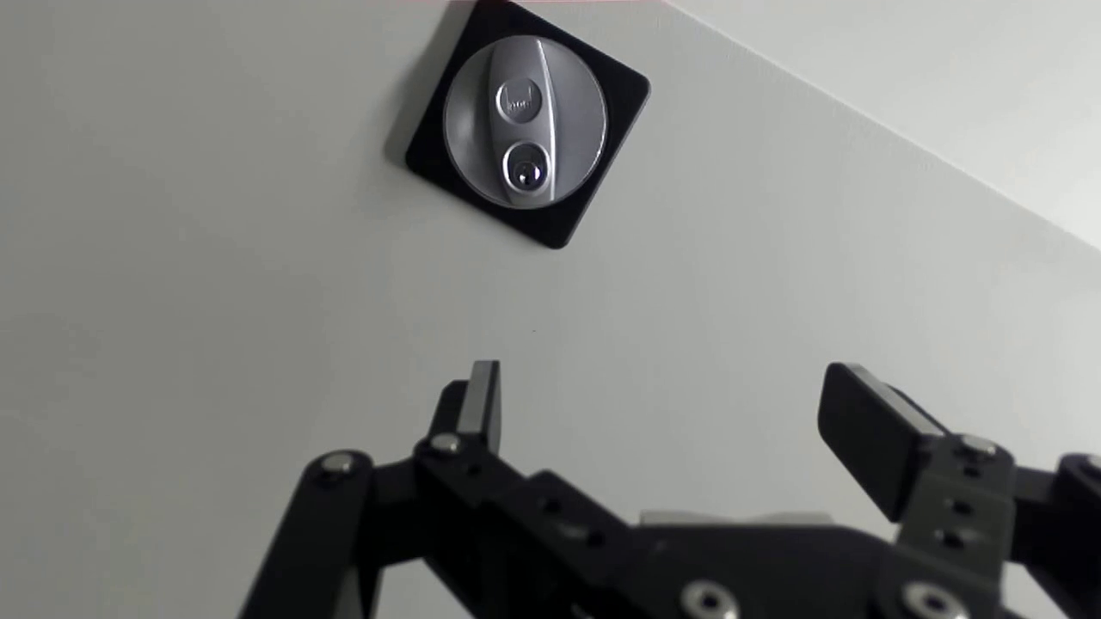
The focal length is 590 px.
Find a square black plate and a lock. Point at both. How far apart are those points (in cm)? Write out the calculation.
Square black plate: at (560, 216), depth ≈ 30.0 cm
Lock: at (525, 108), depth ≈ 28.1 cm
Difference across the image ≈ 5.1 cm
Depth difference = 30.0 - 28.1 = 1.9 cm
Total distance = √(difference across the image² + depth difference²) = √(5.1² + 1.9²) = 5.4 cm
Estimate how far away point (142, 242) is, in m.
0.315
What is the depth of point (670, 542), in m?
0.084
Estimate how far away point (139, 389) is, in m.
0.329
